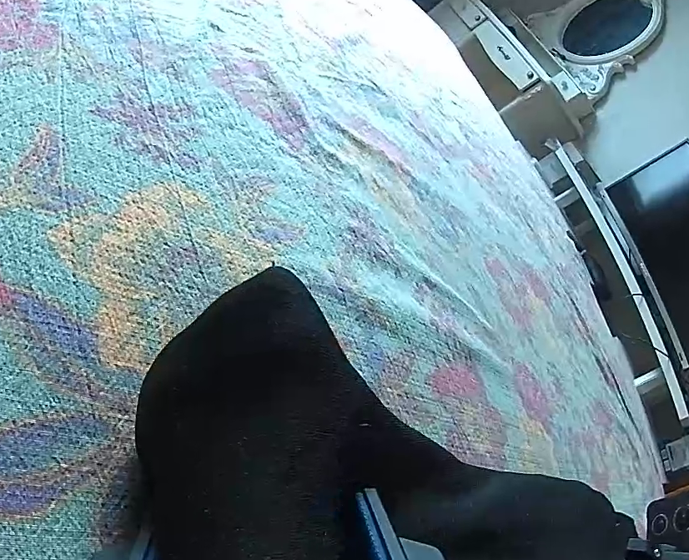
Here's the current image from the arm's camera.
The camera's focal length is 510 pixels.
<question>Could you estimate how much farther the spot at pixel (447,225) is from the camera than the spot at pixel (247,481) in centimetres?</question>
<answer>27.9 cm</answer>
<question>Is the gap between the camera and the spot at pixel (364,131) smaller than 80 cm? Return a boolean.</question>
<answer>True</answer>
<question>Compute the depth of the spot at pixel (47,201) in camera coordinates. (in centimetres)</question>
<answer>12.5 cm</answer>
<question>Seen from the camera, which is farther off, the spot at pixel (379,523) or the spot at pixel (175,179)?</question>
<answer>The spot at pixel (175,179)</answer>
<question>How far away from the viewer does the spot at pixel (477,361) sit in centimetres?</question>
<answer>29.0 cm</answer>
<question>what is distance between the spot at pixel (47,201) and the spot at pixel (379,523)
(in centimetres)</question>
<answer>12.0 cm</answer>
